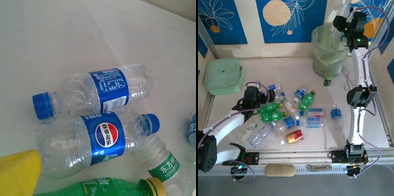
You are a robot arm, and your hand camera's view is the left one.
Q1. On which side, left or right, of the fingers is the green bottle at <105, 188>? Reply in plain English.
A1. Left, as far as I can tell.

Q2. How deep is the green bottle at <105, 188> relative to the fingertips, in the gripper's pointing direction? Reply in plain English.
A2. That'd be 32 mm.

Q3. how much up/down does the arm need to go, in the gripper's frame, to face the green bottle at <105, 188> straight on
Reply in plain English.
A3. 74 mm down.

